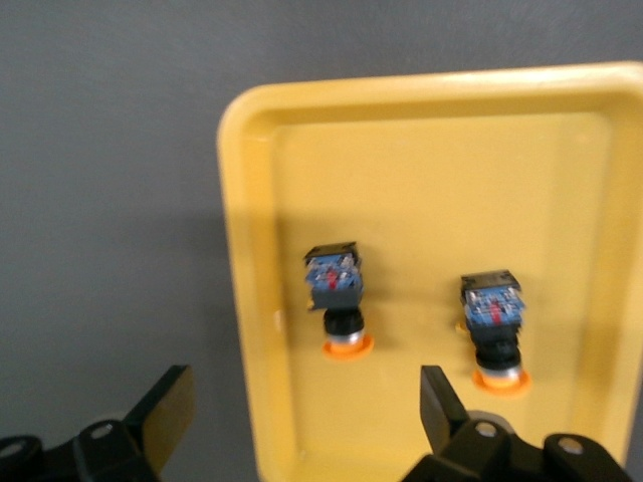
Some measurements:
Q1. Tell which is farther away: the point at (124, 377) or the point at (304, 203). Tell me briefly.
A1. The point at (124, 377).

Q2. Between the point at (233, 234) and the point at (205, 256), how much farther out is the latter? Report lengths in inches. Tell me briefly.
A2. Looks like 1.8 inches.

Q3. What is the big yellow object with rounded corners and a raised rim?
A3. It is a shallow plastic tray.

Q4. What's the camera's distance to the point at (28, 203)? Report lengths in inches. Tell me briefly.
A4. I'd estimate 13.3 inches.

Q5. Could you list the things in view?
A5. A yellow tray, two small black, blue and orange electronic parts, two black gripper fingers and a dark grey surface.

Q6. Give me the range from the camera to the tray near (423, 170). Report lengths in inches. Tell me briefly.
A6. Looks like 10.3 inches.

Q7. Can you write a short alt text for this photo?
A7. Two small devices with blue circuit boards and orange ends sit in a yellow tray on a dark grey surface, with black gripper fingers in front.

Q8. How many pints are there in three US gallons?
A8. There are 24 US pints in three US gallons.

